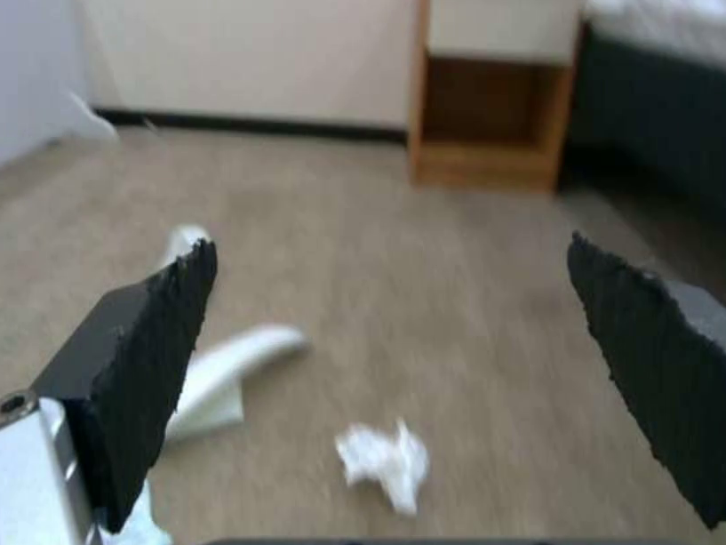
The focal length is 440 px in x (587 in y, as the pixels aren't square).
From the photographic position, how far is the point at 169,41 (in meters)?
1.425

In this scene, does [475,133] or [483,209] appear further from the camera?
[475,133]

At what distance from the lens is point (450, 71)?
4.409 ft

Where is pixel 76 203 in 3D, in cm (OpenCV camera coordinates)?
(-69.9, -12.7, 104.8)

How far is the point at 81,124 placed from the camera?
4.662ft

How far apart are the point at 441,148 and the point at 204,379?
87.1 cm

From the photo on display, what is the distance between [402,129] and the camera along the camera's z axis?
1.494m

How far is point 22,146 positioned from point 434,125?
47.93 inches

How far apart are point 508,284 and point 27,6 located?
1422 millimetres

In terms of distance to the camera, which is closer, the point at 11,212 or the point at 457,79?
the point at 11,212

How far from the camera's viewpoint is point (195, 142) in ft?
4.705

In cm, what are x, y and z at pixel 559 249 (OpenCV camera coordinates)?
(44.1, -3.9, 97.5)

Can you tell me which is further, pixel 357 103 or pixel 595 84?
pixel 357 103

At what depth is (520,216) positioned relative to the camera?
1092 mm

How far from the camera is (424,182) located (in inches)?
48.51

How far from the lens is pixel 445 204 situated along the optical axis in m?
1.134

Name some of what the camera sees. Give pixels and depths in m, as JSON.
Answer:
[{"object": "tissue", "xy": [386, 461], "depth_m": 0.512}, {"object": "slipper", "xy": [229, 370], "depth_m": 0.570}]

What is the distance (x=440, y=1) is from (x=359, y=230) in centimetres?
47.5
